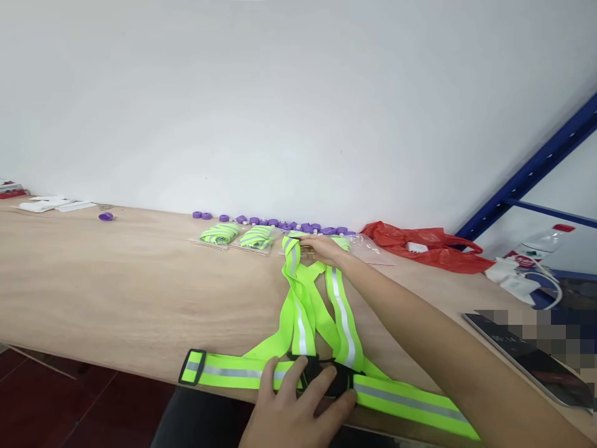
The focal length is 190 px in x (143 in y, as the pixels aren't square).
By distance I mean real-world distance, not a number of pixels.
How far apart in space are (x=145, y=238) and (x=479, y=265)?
3.373 feet

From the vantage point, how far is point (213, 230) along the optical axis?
572 mm

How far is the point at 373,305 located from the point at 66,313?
0.522 m

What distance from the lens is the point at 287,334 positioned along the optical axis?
0.343 meters

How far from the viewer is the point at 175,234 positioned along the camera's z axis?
1.794 ft

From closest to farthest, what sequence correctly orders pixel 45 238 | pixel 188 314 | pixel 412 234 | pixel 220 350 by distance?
pixel 220 350 → pixel 188 314 → pixel 45 238 → pixel 412 234

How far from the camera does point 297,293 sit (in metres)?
0.425

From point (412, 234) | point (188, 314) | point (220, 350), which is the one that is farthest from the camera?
point (412, 234)

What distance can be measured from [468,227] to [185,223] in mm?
992

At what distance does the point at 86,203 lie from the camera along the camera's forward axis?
64.1cm

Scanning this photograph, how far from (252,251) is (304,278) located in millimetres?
175

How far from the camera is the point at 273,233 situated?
2.120 ft

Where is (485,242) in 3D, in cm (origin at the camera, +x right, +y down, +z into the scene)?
(61.5, 8.4, 85.3)

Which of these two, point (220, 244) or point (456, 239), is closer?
point (220, 244)

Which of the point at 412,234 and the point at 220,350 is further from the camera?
the point at 412,234

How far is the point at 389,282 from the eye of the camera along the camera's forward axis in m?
0.340

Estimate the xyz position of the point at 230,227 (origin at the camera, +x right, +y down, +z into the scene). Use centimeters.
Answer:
(-23.2, 1.7, 61.8)

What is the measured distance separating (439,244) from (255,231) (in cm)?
64.9

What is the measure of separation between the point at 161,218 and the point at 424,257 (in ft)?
3.012

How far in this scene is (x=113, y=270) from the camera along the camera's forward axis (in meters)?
0.367

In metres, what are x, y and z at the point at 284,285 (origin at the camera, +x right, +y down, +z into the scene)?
(-0.037, 0.190, 0.457)

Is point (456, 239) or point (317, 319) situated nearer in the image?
point (317, 319)

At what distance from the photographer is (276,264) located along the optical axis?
52.4 cm
